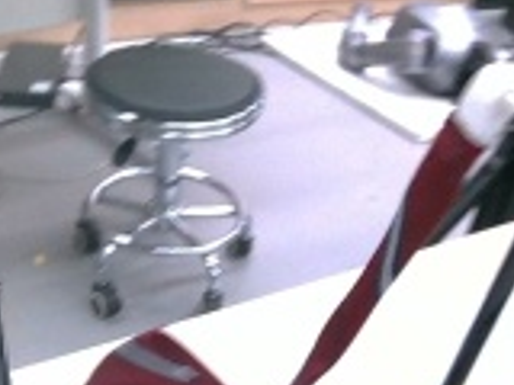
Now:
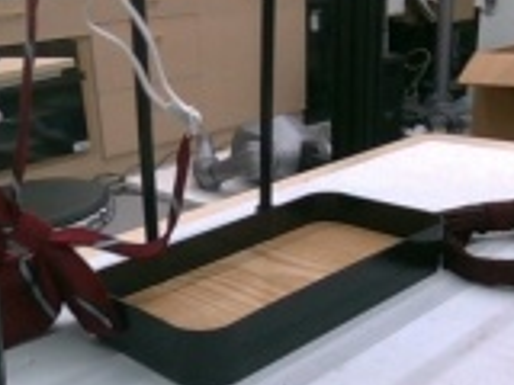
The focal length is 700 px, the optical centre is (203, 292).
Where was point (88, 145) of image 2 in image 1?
out of view
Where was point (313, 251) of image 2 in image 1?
out of view
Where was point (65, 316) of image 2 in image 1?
out of view
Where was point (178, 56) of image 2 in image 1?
out of view
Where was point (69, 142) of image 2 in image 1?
out of view
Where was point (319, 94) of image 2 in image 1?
out of view
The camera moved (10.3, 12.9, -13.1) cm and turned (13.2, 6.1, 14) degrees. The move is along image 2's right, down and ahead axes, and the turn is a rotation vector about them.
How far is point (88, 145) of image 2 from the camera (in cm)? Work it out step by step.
Same point in image 1: out of view, so can't triangulate
Depth by eye ≈ 304.5 cm
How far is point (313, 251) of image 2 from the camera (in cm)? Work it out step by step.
Same point in image 1: out of view, so can't triangulate
Depth by eye ≈ 42.6 cm
